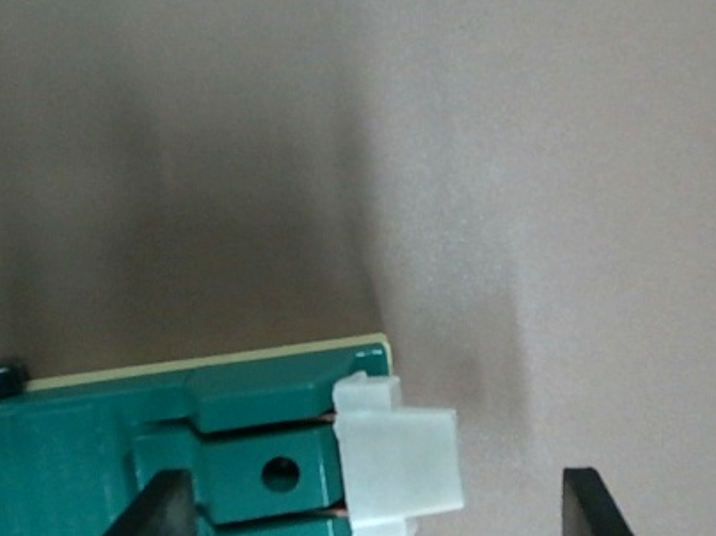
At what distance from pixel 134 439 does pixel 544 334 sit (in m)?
0.12

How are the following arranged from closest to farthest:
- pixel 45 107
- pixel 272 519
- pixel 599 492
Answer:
1. pixel 599 492
2. pixel 272 519
3. pixel 45 107

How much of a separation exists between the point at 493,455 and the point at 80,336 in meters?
0.13

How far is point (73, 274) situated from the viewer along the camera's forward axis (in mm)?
204

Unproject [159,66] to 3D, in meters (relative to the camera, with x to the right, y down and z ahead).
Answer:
(-0.057, -0.058, 0.202)

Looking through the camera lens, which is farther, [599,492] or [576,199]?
[576,199]

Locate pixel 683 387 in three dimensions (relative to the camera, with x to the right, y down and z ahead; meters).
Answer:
(0.104, 0.039, 0.213)

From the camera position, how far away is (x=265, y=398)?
0.16 m

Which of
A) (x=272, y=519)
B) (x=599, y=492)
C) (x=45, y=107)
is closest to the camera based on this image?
(x=599, y=492)

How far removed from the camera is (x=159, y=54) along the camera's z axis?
20.1cm

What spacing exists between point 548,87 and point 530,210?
0.04m

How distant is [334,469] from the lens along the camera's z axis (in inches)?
6.49

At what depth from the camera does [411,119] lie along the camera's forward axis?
0.672 ft

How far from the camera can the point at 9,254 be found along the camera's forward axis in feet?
0.67

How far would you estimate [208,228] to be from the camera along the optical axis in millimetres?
205

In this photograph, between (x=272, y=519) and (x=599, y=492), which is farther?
(x=272, y=519)

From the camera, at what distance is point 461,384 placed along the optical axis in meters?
0.21

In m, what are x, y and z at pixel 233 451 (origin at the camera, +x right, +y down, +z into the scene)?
(-0.028, 0.042, 0.163)

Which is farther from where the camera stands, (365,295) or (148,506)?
(365,295)

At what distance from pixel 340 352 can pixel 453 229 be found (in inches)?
2.06

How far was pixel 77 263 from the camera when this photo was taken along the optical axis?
20.4cm

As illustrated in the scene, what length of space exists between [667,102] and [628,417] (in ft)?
0.33

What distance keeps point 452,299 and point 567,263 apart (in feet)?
0.12
